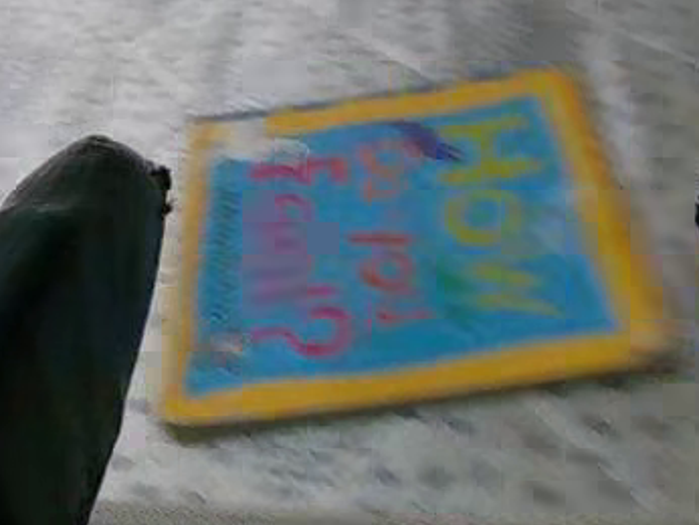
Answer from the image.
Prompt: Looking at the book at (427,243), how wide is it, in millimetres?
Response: 189 mm

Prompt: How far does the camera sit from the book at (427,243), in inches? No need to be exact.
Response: 13 in

